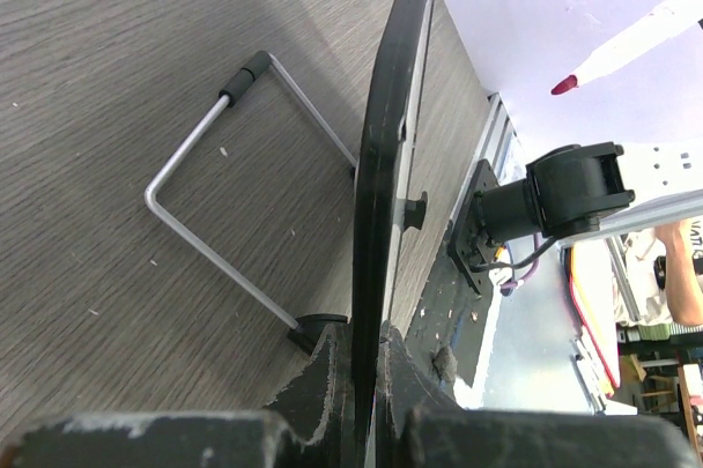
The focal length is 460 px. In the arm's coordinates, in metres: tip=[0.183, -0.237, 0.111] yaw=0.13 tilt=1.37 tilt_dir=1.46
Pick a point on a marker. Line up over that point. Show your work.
Marker: at (672, 16)
Where the gripper would land: (193, 372)
Error right in the picture: about 0.012 m
Error up in the picture: about 0.075 m
Picture right, in the arm's axes = (cos(yaw), sin(yaw)) = (cos(0.13), sin(0.13)) = (0.992, 0.130)
Picture up, in the arm's axes = (-sin(yaw), cos(yaw)) = (-0.130, 0.992)
Move = error right * picture right + error up * picture up = 0.012 * (0.992, 0.130) + 0.075 * (-0.130, 0.992) = (0.002, 0.076) m
Target = tip + move = (0.183, -0.237) + (0.002, 0.076) = (0.185, -0.161) m
Length of the move = sqrt(0.002^2 + 0.076^2) = 0.076 m
Already lined up (within 0.02 m)? 0.076 >= 0.02, so no
